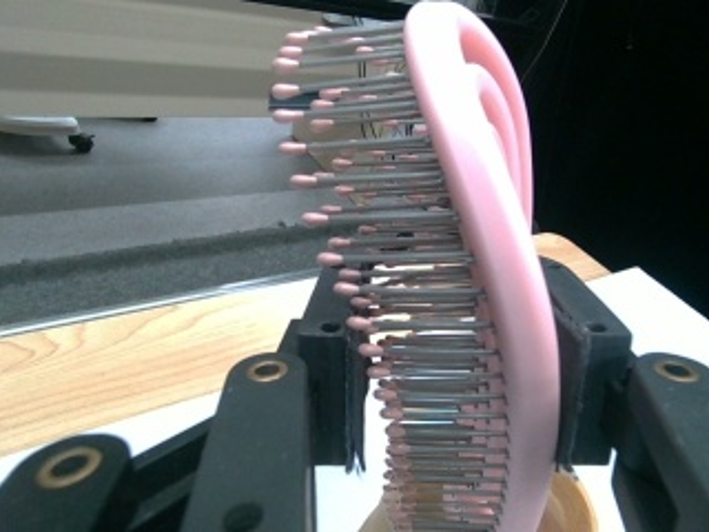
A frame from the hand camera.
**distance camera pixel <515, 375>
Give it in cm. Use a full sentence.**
The z-distance from the camera to pixel <515, 375> is 7.4 cm.

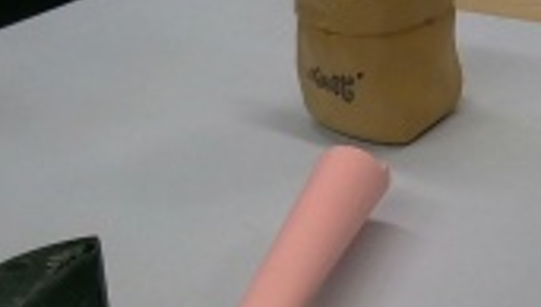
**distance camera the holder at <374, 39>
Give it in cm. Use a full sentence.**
The z-distance from the camera to the holder at <374, 39> is 30.8 cm.

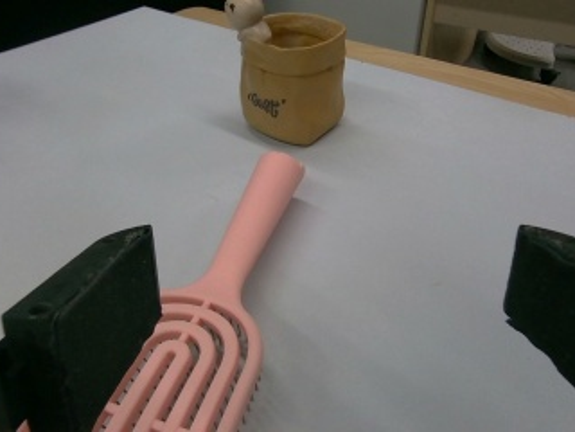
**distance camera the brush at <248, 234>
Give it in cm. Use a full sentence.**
The z-distance from the camera to the brush at <248, 234> is 20.7 cm.

